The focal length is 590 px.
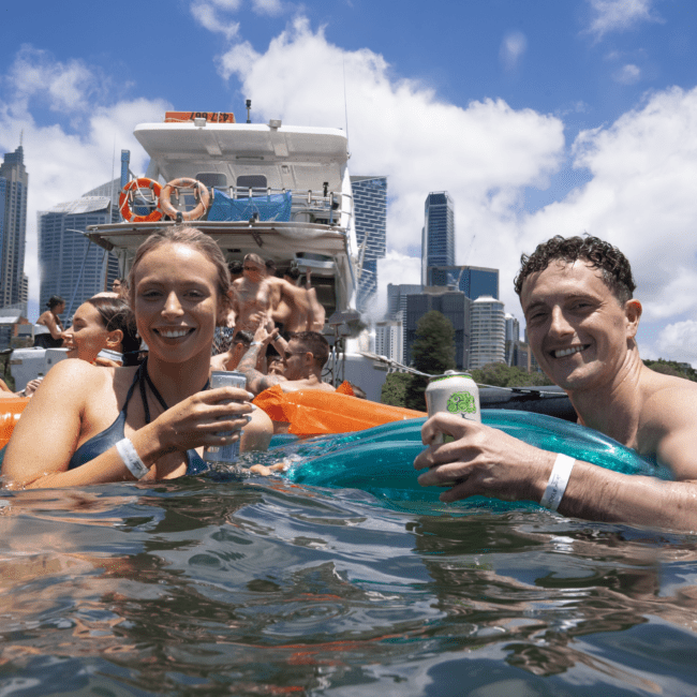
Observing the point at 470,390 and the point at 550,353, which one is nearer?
the point at 470,390

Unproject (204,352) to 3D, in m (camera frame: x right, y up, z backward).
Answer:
(-0.57, -0.01, -2.32)

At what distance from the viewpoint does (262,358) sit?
7129 mm

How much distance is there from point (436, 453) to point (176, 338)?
3.58 feet

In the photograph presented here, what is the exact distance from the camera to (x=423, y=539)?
1.59m

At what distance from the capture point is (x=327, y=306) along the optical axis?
11461 mm

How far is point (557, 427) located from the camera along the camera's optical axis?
2406mm

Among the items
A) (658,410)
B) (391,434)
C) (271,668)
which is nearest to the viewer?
(271,668)

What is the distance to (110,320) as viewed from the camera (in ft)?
10.9

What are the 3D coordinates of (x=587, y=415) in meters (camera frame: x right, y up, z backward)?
(1.02, -0.29, -2.51)

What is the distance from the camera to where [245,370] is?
593 cm

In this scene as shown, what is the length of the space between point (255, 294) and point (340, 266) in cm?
262

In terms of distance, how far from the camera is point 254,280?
7895mm

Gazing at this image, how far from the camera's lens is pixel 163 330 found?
2148 mm

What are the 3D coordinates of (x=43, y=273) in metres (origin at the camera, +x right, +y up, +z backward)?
(-11.53, 2.82, -22.20)

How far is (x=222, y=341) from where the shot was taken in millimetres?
6969

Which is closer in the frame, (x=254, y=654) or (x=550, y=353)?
(x=254, y=654)

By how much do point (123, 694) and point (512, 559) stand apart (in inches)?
37.5

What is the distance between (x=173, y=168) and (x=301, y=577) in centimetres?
1247

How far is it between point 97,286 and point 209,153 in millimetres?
3754

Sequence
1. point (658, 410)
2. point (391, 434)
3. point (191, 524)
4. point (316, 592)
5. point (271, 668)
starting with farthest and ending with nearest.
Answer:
point (391, 434)
point (658, 410)
point (191, 524)
point (316, 592)
point (271, 668)

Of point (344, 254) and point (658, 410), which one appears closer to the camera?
point (658, 410)

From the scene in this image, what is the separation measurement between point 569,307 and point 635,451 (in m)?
0.59
